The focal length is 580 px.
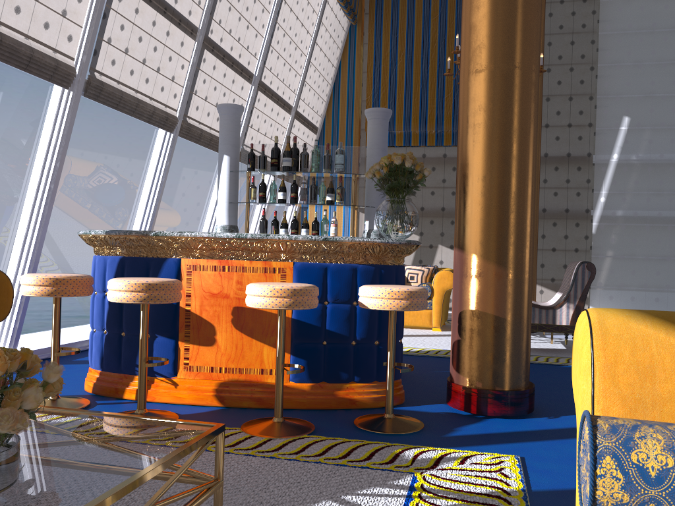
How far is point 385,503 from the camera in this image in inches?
87.2

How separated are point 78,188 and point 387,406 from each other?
24824 millimetres

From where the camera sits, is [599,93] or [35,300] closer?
[599,93]

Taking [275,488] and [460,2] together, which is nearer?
[275,488]

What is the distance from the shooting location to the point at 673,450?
1.05 metres

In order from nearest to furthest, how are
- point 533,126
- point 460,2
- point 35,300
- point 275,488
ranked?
1. point 275,488
2. point 533,126
3. point 460,2
4. point 35,300

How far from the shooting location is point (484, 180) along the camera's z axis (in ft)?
11.6

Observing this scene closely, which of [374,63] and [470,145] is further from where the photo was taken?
[374,63]

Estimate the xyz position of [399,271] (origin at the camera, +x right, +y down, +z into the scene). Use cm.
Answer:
(32, 8, 376)

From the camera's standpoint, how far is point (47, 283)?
3275 millimetres

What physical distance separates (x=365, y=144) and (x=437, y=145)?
1.25 m

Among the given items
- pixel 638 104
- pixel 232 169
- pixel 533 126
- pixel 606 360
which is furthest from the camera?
pixel 638 104

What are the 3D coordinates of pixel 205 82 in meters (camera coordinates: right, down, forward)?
(-1.56, -1.91, 6.31)

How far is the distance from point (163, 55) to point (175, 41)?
0.23m

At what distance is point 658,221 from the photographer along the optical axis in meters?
9.00

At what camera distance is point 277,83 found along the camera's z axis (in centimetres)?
807

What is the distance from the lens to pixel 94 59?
4645 millimetres

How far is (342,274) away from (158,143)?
20.2 ft

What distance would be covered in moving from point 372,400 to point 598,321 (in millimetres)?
2472

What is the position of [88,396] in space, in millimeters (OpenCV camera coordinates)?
(-1676, 877, 3740)

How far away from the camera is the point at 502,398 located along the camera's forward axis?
3.50 metres

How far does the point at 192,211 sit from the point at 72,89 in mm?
25329

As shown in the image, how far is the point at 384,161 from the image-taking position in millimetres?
3679
